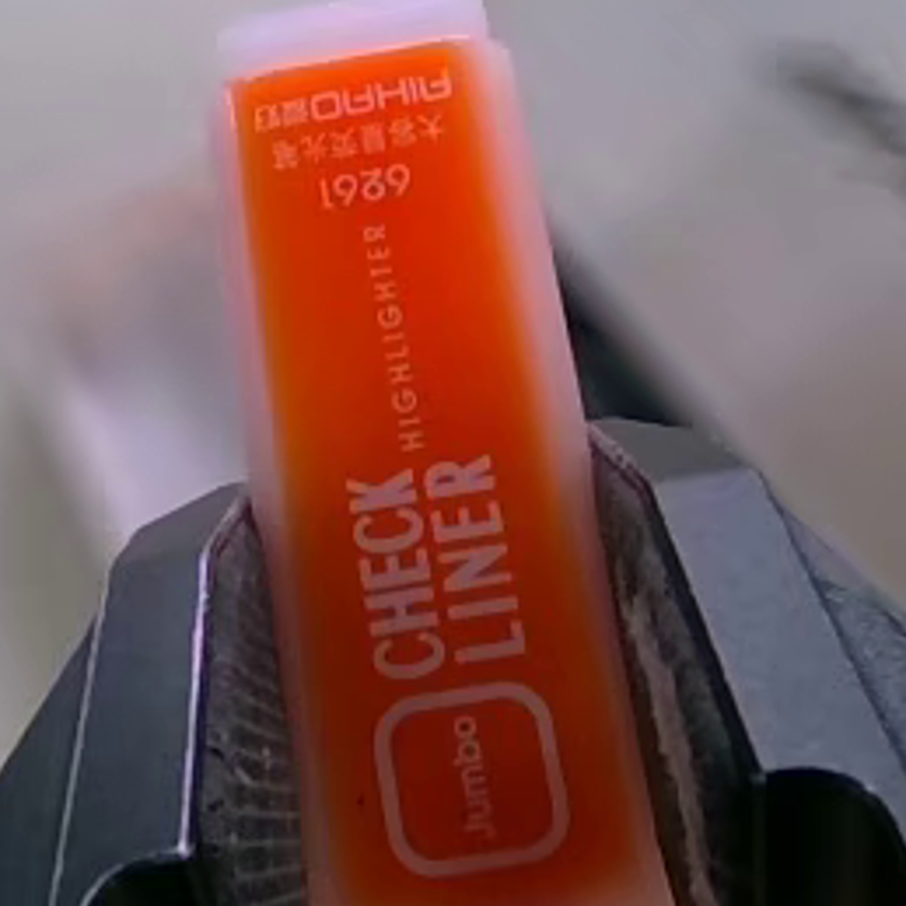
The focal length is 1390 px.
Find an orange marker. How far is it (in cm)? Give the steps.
Pixel: (487, 890)
Edges: (270, 570), (593, 506)
Apparent size = √((593 − 270)² + (570 − 506)²) = 329 px
Actual size ≈ 2.3 cm
Depth = focal length × actual size / apparent size = 1390 × 2.3 / 329 = 9.7 cm
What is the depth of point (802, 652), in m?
0.07
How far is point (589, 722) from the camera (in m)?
0.09
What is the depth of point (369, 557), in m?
0.10
